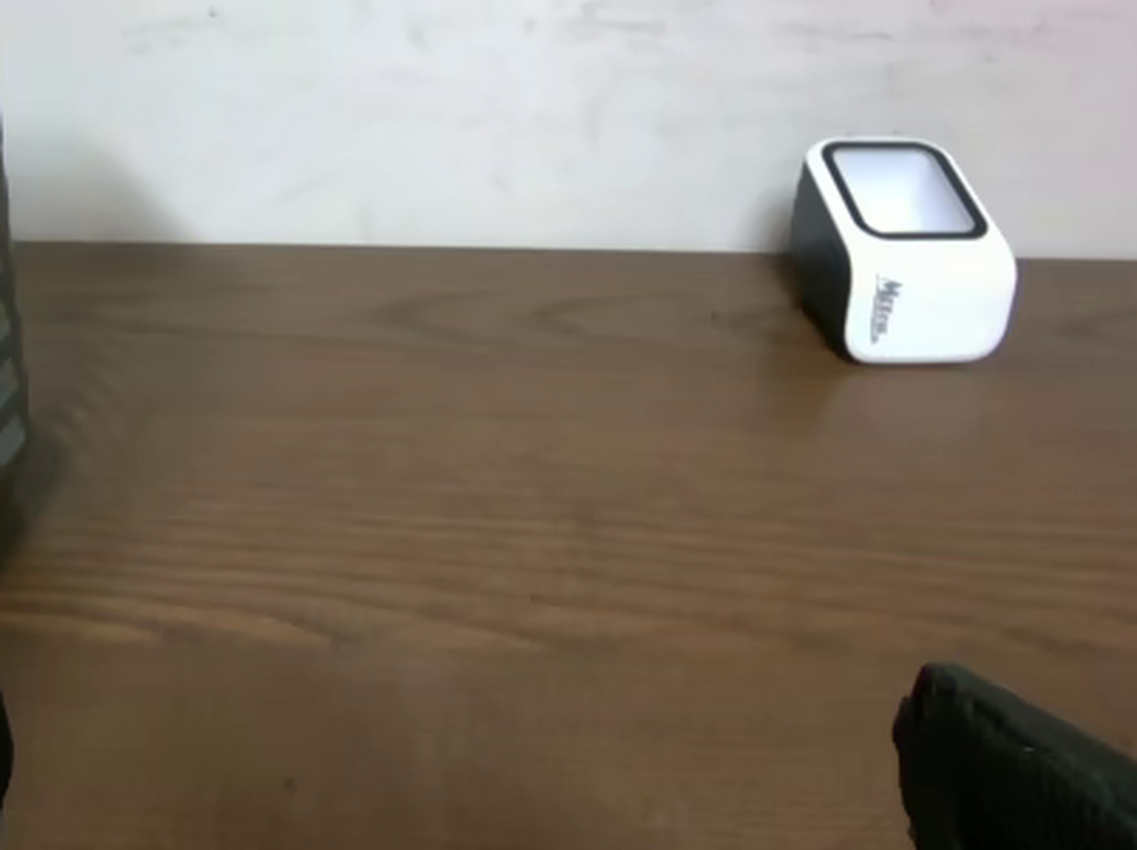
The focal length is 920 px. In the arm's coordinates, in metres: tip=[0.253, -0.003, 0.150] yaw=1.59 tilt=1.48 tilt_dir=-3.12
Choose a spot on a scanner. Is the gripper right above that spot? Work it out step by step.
Scanner: pixel (903, 250)
Going straight down, the gripper lands: below the picture
Error right in the picture ≈ 0.233 m
Error up in the picture ≈ 0.373 m
Picture right, in the arm's axes = (cos(yaw), sin(yaw)) = (cos(1.59), sin(1.59)) = (-0.019, 1.000)
Picture up, in the arm's axes = (-sin(yaw), cos(yaw)) = (-1.000, -0.019)
Move = error right × picture right + error up × picture up = 0.233 × (-0.019, 1.000) + 0.373 × (-1.000, -0.019) = (-0.377, 0.226) m
New position = tip + move = (0.253, -0.003) + (-0.377, 0.226) = (-0.124, 0.223) m
Distance to move = √((-0.377)² + 0.226²) = 0.440 m
Lined up (within 0.02 m)? 0.440 ≥ 0.02, so no
